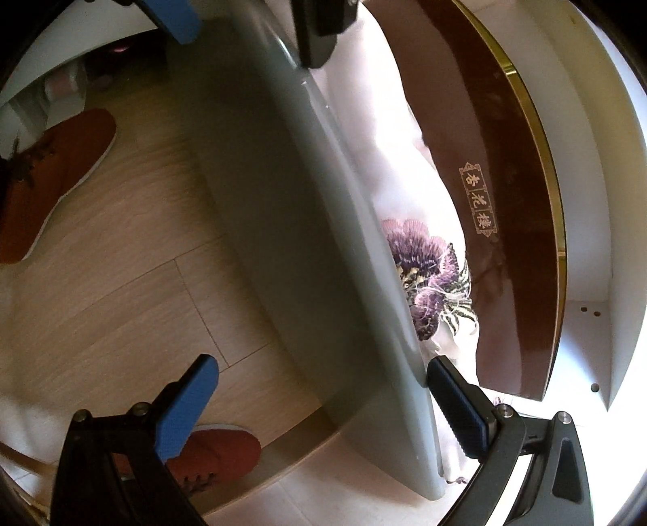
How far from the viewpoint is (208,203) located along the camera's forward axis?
395 mm

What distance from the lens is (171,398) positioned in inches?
2.63

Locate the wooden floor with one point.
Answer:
[141, 283]

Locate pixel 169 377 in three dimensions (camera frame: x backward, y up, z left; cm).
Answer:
(-36.8, -14.4, 23.8)

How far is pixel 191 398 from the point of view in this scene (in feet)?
0.246

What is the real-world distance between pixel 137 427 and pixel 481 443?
8.8 centimetres

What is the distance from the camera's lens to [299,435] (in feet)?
1.410

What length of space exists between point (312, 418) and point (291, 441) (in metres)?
0.057

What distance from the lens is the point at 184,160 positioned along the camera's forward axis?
36.7 cm

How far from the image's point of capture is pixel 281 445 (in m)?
0.410

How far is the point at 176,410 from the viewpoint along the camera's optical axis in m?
0.065

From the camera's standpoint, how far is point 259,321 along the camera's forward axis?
0.443 metres

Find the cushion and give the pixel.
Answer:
(404, 170)

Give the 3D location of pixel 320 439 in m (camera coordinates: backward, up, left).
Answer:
(-0.417, -0.254, 0.013)
